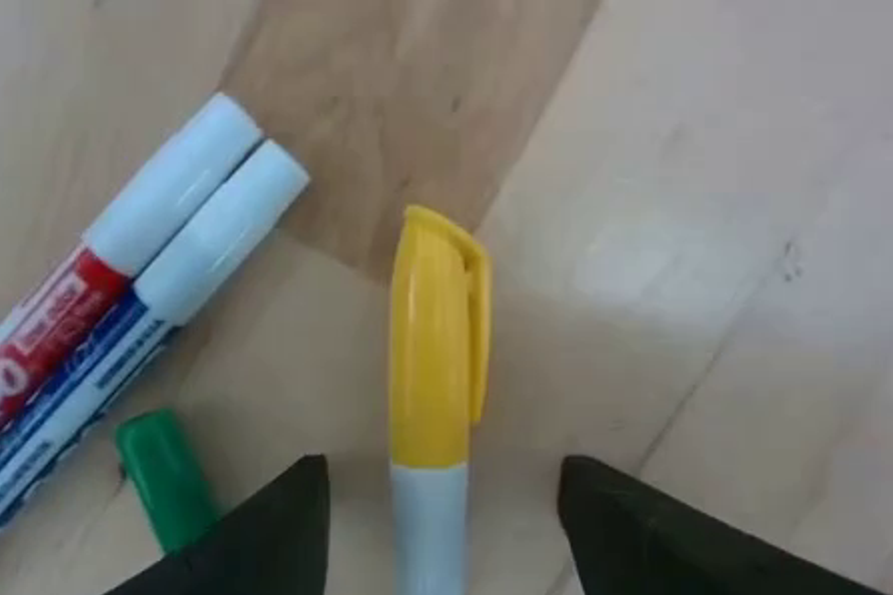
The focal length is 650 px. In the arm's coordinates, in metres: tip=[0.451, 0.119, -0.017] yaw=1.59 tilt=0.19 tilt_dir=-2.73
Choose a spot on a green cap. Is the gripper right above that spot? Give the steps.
Green cap: pixel (163, 477)
Spot straight below the gripper: (450, 473)
Gap right in the picture ≈ -0.044 m
Gap up in the picture ≈ 0.003 m
Picture right, in the arm's axes = (cos(yaw), sin(yaw)) = (cos(1.59), sin(1.59)) = (-0.019, 1.000)
Picture up, in the arm's axes = (-sin(yaw), cos(yaw)) = (-1.000, -0.019)
Move = gap right × picture right + gap up × picture up = -0.044 × (-0.019, 1.000) + 0.003 × (-1.000, -0.019) = (-0.002, -0.044) m
New position = tip + move = (0.451, 0.119) + (-0.002, -0.044) = (0.449, 0.075) m
Distance to move = √((-0.002)² + (-0.044)²) = 0.044 m
Lined up (within 0.02 m)? 0.044 ≥ 0.02, so no
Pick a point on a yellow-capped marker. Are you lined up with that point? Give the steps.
Yellow-capped marker: pixel (433, 419)
Spot straight below the gripper: (450, 473)
Gap right in the picture ≈ -0.003 m
Gap up in the picture ≈ 0.013 m
Picture right, in the arm's axes = (cos(yaw), sin(yaw)) = (cos(1.59), sin(1.59)) = (-0.019, 1.000)
Picture up, in the arm's axes = (-sin(yaw), cos(yaw)) = (-1.000, -0.019)
Move = gap right × picture right + gap up × picture up = -0.003 × (-0.019, 1.000) + 0.013 × (-1.000, -0.019) = (-0.013, -0.003) m
New position = tip + move = (0.451, 0.119) + (-0.013, -0.003) = (0.438, 0.116) m
Distance to move = √((-0.013)² + (-0.003)²) = 0.013 m
Lined up (within 0.02 m)? 0.013 < 0.02, so yes
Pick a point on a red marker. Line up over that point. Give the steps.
Red marker: pixel (13, 369)
Spot straight below the gripper: (450, 473)
Gap right in the picture ≈ -0.065 m
Gap up in the picture ≈ 0.019 m
Picture right, in the arm's axes = (cos(yaw), sin(yaw)) = (cos(1.59), sin(1.59)) = (-0.019, 1.000)
Picture up, in the arm's axes = (-sin(yaw), cos(yaw)) = (-1.000, -0.019)
Move = gap right × picture right + gap up × picture up = -0.065 × (-0.019, 1.000) + 0.019 × (-1.000, -0.019) = (-0.018, -0.065) m
New position = tip + move = (0.451, 0.119) + (-0.018, -0.065) = (0.433, 0.054) m
Distance to move = √((-0.018)² + (-0.065)²) = 0.067 m
Lined up to begin with (within 0.02 m)? 0.067 ≥ 0.02, so no
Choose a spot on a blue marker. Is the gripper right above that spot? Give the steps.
Blue marker: pixel (87, 409)
Spot straight below the gripper: (450, 473)
Gap right in the picture ≈ -0.055 m
Gap up in the picture ≈ 0.013 m
Picture right, in the arm's axes = (cos(yaw), sin(yaw)) = (cos(1.59), sin(1.59)) = (-0.019, 1.000)
Picture up, in the arm's axes = (-sin(yaw), cos(yaw)) = (-1.000, -0.019)
Move = gap right × picture right + gap up × picture up = -0.055 × (-0.019, 1.000) + 0.013 × (-1.000, -0.019) = (-0.012, -0.055) m
New position = tip + move = (0.451, 0.119) + (-0.012, -0.055) = (0.439, 0.064) m
Distance to move = √((-0.012)² + (-0.055)²) = 0.056 m
Lined up (within 0.02 m)? 0.056 ≥ 0.02, so no
